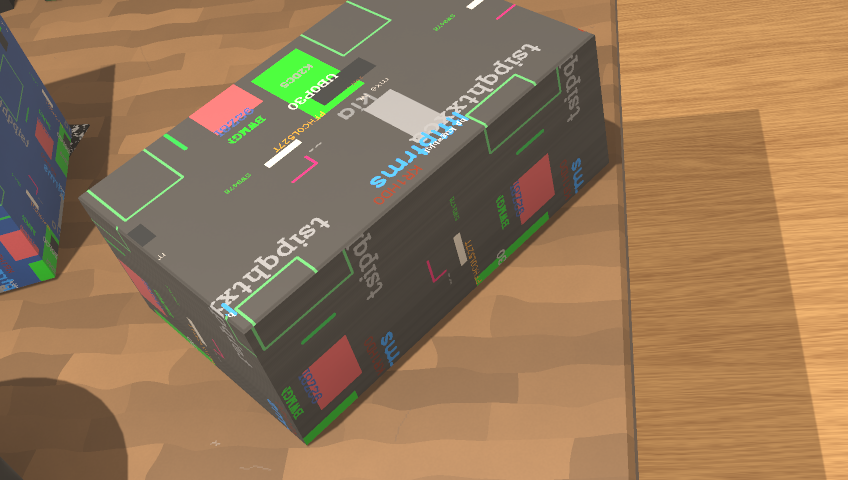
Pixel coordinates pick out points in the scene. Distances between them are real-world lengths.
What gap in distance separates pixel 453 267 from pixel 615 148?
0.295ft

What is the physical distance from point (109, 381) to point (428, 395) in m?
0.12

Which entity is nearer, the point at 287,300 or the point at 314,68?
the point at 287,300

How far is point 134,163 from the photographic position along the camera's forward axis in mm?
339

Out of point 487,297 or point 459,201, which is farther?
point 487,297

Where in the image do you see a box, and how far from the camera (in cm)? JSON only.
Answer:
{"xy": [355, 191], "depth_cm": 30.7}

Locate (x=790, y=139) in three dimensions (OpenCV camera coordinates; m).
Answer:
(0.497, -0.136, 1.370)

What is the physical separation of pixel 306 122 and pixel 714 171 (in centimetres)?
111.3

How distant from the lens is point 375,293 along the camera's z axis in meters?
0.31

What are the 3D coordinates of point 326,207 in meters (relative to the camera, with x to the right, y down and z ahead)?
(-0.029, -0.010, 0.305)

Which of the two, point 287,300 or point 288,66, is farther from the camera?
point 288,66

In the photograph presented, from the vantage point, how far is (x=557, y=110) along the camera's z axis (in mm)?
338

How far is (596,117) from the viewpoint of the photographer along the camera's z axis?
35.7 cm

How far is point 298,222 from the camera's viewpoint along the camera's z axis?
30.3cm

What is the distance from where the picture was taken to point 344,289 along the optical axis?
0.985 feet

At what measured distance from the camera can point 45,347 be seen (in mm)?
375

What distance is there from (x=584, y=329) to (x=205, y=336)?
0.404 ft

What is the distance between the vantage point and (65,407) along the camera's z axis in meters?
0.35
